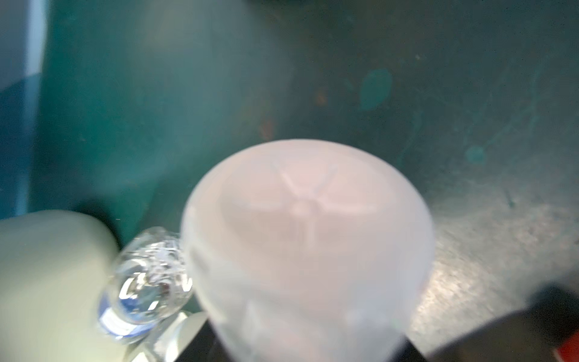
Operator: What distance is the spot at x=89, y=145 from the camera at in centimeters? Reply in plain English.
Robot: Along the camera's viewing axis, the spot at x=89, y=145 is 24.5 centimeters out.
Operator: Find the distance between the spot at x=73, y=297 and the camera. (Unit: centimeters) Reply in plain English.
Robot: The image puts the spot at x=73, y=297 at a depth of 20.4 centimeters.
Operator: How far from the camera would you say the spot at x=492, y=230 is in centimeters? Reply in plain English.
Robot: The spot at x=492, y=230 lies at roughly 9.4 centimeters from the camera.
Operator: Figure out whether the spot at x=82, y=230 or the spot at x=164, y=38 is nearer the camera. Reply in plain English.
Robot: Between the spot at x=82, y=230 and the spot at x=164, y=38, the nearer to the camera turns out to be the spot at x=164, y=38.
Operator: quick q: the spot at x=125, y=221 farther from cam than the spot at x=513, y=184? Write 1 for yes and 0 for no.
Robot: 1
